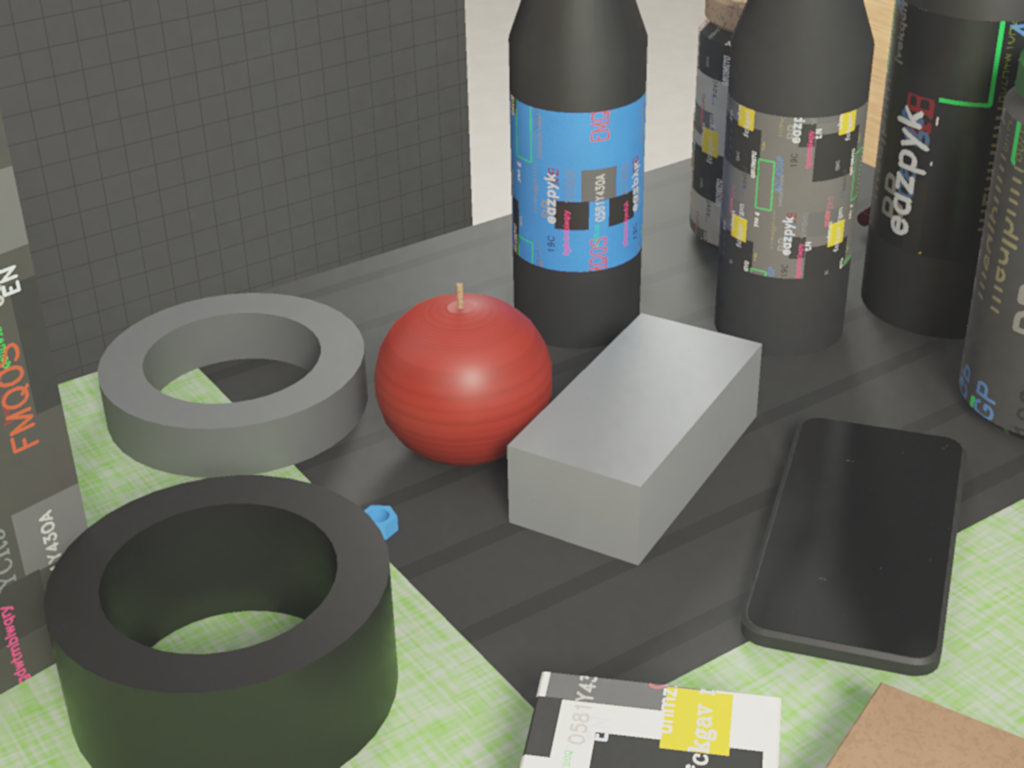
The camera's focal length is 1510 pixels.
> Tell which is farther away: the surface at [771, 739] or the block @ [633, 437].
block @ [633, 437]
> What's the additional depth of the surface at [96, 475] compared with the surface at [61, 546]? (in inches) Round it. Just the number.
4
> What's the depth to the phone @ [860, 548]? (in inches) Round it. Just the number.
22
> What's the depth to the surface at [586, 592]? (in inches) Round it. Just the number.
22
> quick check: the surface at [82, 706] or the surface at [791, 84] closer to cam?
surface at [82, 706]
> How far off is the phone @ [860, 548] from the block @ [633, 437]? (in inches) Round it. Just the number.
4
> The surface at [937, 385] closer than 10 inches to the lens? Return a boolean.
False
> Tell me the distance between the surface at [586, 592] and the surface at [82, 706]. (in inches) Round it. Just the number.
7
